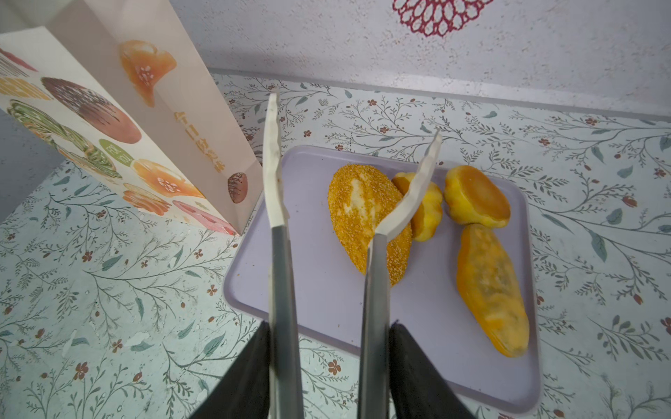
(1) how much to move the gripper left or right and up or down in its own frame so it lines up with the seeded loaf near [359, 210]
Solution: right 3.5 centimetres / down 4.8 centimetres
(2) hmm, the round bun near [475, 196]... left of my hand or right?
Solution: right
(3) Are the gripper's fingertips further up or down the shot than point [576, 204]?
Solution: down
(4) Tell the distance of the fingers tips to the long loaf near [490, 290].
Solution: 23.7 centimetres
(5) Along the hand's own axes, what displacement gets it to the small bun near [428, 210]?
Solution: right 11.8 centimetres / down 4.7 centimetres / forward 18.7 centimetres
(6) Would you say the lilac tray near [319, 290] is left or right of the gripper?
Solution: left
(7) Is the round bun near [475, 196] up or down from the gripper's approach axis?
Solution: down
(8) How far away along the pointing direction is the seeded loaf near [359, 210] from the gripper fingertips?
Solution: 19.0 centimetres
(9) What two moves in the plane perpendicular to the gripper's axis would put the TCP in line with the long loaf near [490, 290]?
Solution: right 17.3 centimetres / down 10.5 centimetres
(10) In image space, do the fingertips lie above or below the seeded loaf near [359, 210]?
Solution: below
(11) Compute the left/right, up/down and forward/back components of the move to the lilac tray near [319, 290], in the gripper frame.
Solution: left 1.6 centimetres / down 14.9 centimetres / forward 16.9 centimetres
